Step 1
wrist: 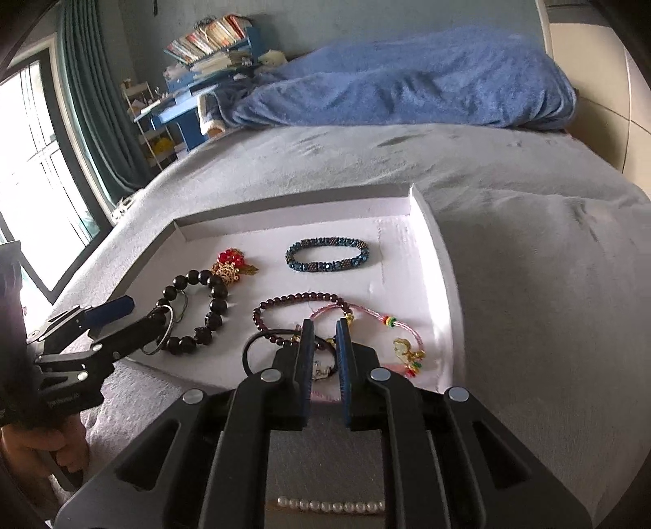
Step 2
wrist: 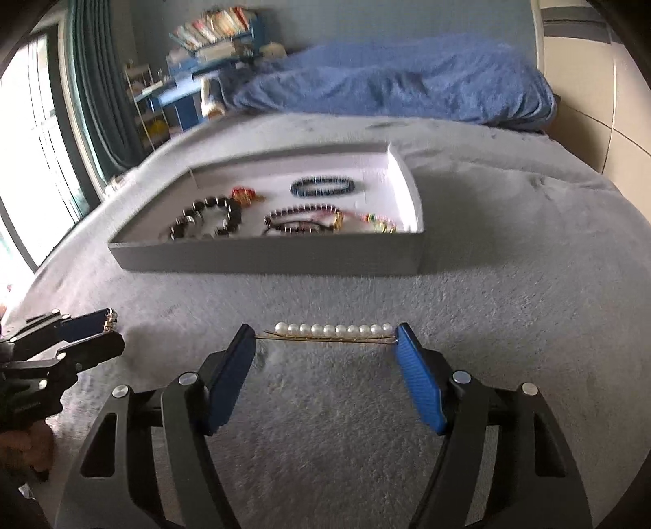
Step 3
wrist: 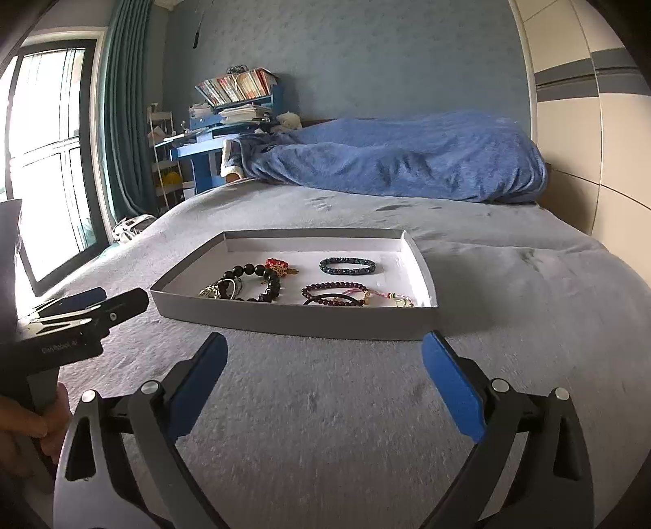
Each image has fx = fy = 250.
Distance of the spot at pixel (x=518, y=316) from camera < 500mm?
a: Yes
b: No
a
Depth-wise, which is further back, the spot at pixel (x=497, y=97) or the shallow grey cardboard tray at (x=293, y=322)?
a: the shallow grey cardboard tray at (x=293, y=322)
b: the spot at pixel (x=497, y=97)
b
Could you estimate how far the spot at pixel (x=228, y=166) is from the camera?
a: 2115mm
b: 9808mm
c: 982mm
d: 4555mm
c
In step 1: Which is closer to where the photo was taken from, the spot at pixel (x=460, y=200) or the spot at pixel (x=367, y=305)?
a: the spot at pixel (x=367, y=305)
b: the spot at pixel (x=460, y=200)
a
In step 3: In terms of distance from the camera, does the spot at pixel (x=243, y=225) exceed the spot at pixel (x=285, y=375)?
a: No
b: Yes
b
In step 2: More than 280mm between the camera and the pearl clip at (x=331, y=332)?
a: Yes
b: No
b
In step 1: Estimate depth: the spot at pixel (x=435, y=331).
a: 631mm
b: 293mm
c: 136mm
c
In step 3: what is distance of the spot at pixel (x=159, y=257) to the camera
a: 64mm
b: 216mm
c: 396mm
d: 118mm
c
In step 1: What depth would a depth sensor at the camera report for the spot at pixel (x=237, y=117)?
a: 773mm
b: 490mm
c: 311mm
a
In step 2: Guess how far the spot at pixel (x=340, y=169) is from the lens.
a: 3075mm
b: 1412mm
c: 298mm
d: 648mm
c
